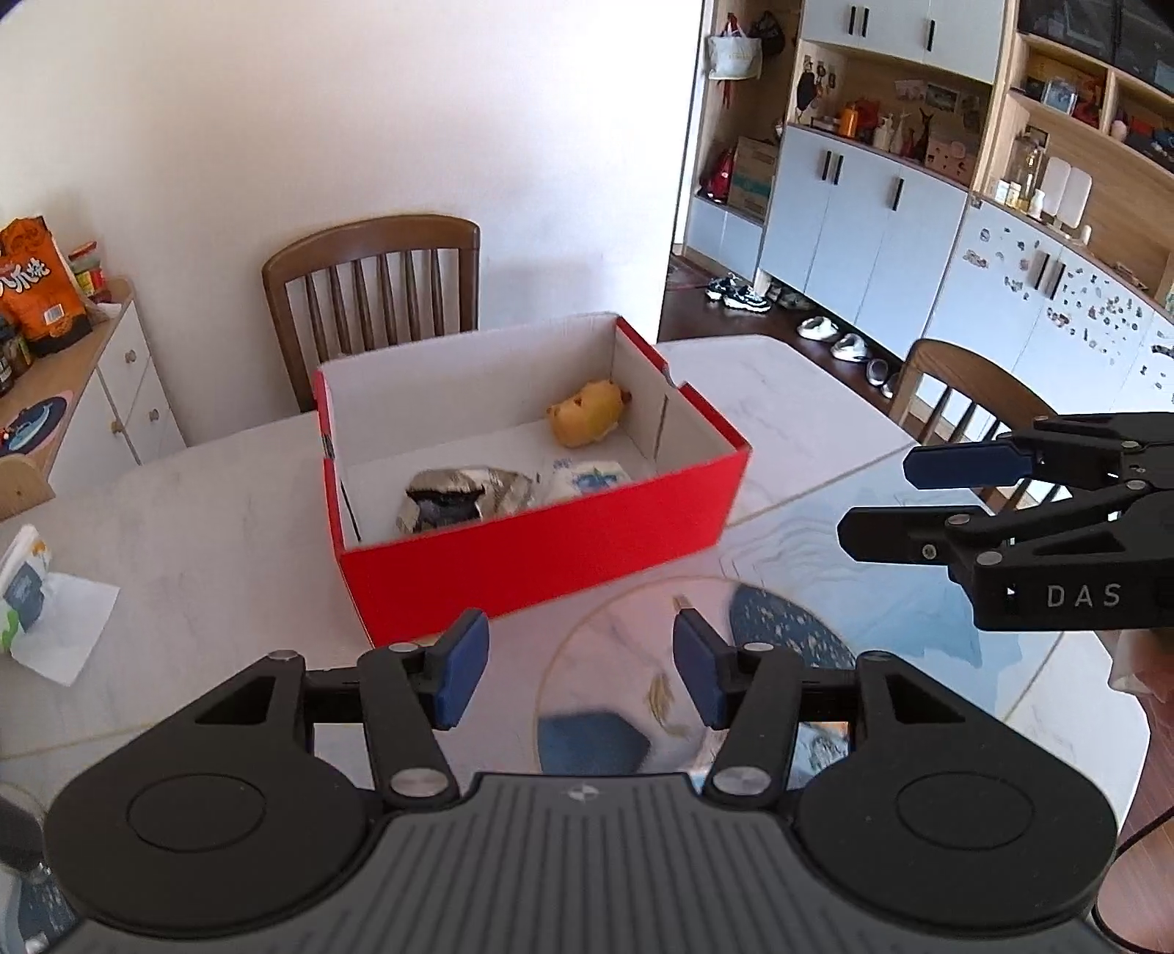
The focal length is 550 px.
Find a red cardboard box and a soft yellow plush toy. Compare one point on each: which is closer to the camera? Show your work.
Red cardboard box: at (540, 547), depth ~ 33.2 cm
Soft yellow plush toy: at (589, 413), depth ~ 48.5 cm
Depths: 33.2 < 48.5
Answer: red cardboard box
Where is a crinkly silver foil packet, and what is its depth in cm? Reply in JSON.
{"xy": [467, 497], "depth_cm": 37.7}
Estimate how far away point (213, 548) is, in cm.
38.9
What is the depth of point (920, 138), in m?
1.68
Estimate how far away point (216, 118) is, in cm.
65.1
